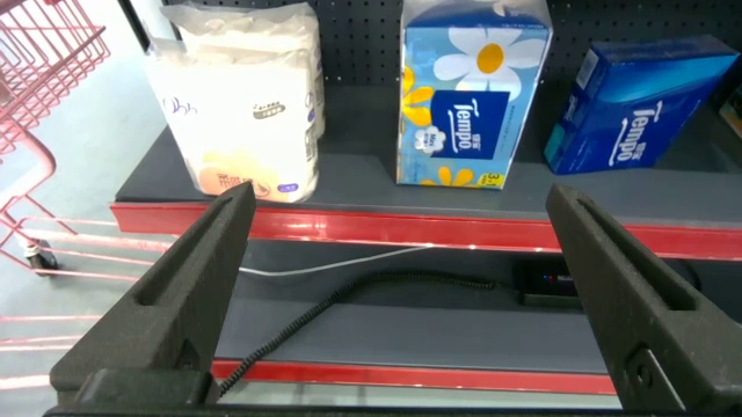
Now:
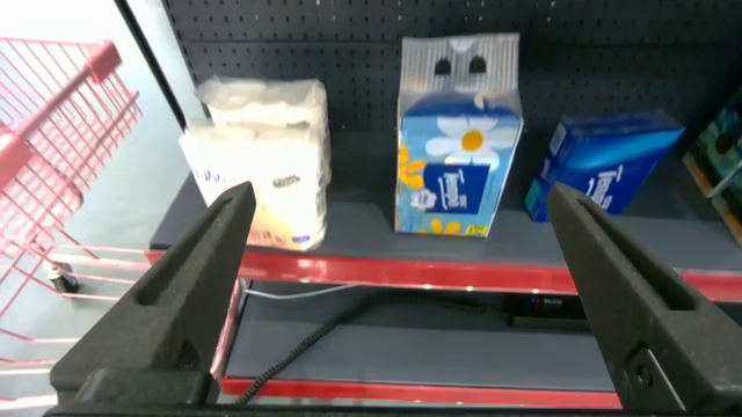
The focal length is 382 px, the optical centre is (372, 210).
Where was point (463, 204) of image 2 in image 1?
[476, 146]
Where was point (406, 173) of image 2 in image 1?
[410, 104]
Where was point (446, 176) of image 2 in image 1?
[458, 108]
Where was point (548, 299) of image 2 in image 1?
[562, 276]
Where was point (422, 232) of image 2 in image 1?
[428, 183]
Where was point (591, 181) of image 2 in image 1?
[625, 121]
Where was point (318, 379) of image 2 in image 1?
[311, 360]
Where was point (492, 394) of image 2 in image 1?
[502, 377]
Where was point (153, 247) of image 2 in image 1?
[120, 200]
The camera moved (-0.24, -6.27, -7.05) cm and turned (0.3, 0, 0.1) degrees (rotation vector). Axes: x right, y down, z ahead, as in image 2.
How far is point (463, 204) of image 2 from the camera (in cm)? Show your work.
Match in image 1: (476, 146)
Lens distortion: small
Without the rotation = (476, 146) rotated by (-0.3, 0, -0.1) degrees = (476, 148)
Parallax in y = 148 - 204 = -56 px
Pixels from centre = 148 - 210 = -62 px
Depth = (focal length * move down - pixels from centre * move ahead) / parallax = (382 * (-6.27) - (-62) * (-7.05)) / (-56) = (-2395.14 - 437.1) / (-56) = -2832.24 / (-56) = 50.6 cm
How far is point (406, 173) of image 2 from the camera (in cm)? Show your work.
Match in image 1: (410, 104)
Lens distortion: small
Without the rotation = (410, 104) rotated by (-0.3, 0, -0.1) degrees = (410, 106)
Parallax in y = 106 - 173 = -67 px
Pixels from centre = 106 - 210 = -104 px
Depth = (focal length * move down - pixels from centre * move ahead) / parallax = (382 * (-6.27) - (-104) * (-7.05)) / (-67) = (-2395.14 - 733.2) / (-67) = -3128.34 / (-67) = 46.7 cm
